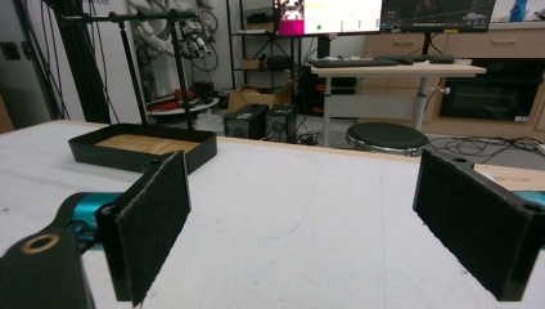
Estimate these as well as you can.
**Question:** Along the viewing direction, how far away is the surface at 156,287? Measure in m.
**Answer:** 0.19 m

**Question:** From the camera, how far is the surface at 314,36? Measure in m.
**Answer:** 1.62 m

**Question:** Give me the direct distance from the surface at 156,287 to the surface at 314,36. Measure in m.
**Answer:** 1.66 m

**Question:** Could you estimate how far the surface at 280,88 is from the camera? Measure in m.
**Answer:** 2.76 m

**Question:** How far from the camera would you say the surface at 366,126 is? Measure in m.
**Answer:** 1.22 m

